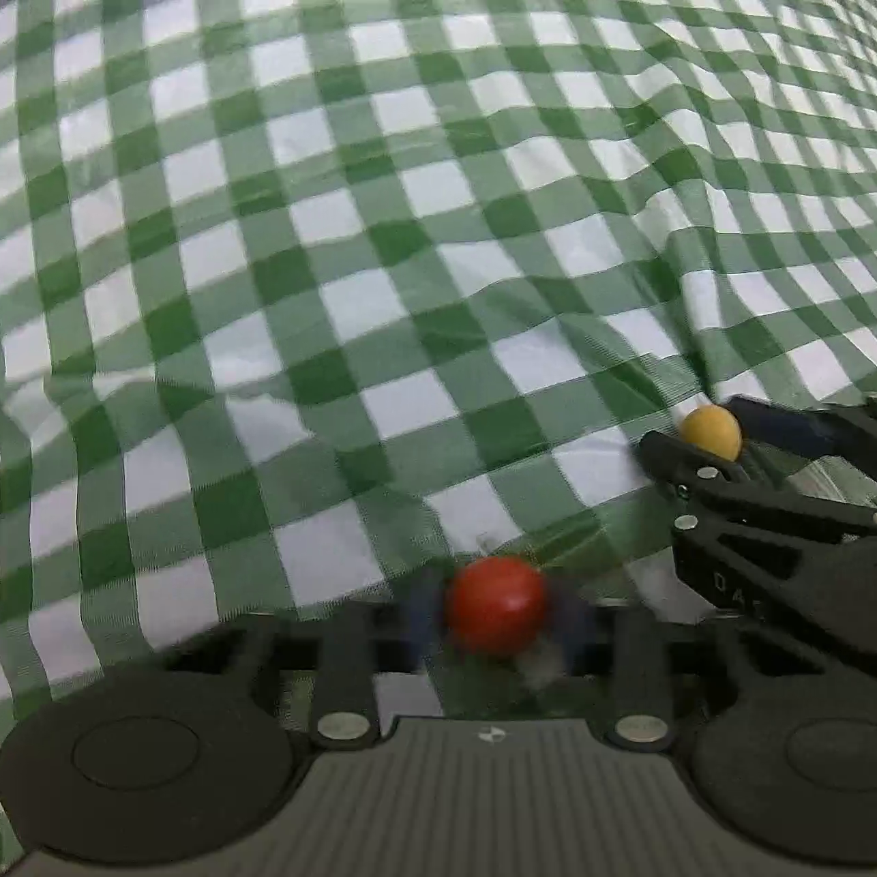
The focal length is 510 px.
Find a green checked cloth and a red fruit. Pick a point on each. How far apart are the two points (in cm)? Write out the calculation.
Green checked cloth: at (329, 296), depth ≈ 22.0 cm
Red fruit: at (499, 595), depth ≈ 13.3 cm
Difference across the image ≈ 13.6 cm
Depth difference = 22.0 - 13.3 = 8.7 cm
Straight-line distance = √(difference across the image² + depth difference²) = √(13.6² + 8.7²) = 16.1 cm
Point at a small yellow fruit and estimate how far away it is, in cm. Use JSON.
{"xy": [711, 426], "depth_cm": 19.0}
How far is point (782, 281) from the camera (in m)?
0.270
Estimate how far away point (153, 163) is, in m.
0.197
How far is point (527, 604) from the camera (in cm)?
13.3
